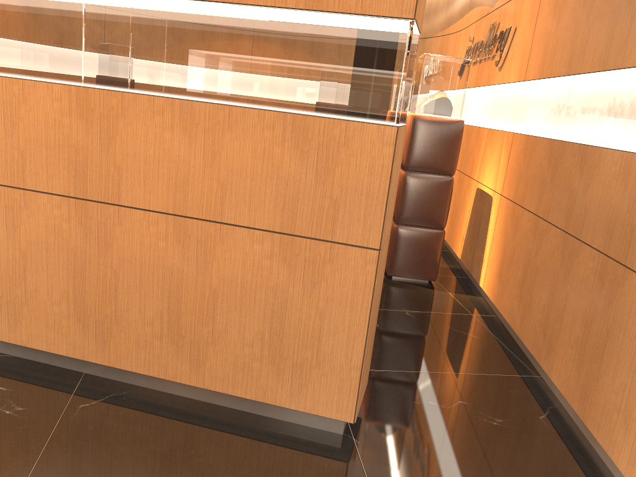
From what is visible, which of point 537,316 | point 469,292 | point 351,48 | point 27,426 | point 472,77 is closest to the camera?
point 351,48

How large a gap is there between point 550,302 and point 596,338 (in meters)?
0.61

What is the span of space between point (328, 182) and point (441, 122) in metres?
2.71

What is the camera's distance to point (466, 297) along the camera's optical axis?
4825mm

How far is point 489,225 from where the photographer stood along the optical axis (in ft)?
15.8

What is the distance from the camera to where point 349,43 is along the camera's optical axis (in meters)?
2.18

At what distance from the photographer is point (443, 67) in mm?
4645

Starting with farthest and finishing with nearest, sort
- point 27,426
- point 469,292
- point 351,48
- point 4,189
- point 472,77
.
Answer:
point 472,77 > point 469,292 > point 4,189 > point 27,426 > point 351,48

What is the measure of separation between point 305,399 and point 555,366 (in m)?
1.55

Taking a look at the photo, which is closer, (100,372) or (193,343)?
(193,343)

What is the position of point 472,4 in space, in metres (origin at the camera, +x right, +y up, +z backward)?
(1.86, 2.81, -6.60)

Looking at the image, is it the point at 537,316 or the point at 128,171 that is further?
the point at 537,316

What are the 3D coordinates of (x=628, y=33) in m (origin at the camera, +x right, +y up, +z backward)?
(1.58, 1.04, -2.81)

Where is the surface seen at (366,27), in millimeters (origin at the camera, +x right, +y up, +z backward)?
(188, 824, -2151)

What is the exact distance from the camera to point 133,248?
2.59 meters

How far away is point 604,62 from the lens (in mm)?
3040

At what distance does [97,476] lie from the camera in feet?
7.03

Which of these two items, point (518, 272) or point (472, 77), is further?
point (472, 77)

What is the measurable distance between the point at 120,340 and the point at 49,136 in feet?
3.36

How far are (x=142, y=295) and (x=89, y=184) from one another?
1.89 feet

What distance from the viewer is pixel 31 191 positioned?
8.70 feet

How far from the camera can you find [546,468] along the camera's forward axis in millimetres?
2539

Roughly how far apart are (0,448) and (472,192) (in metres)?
4.54
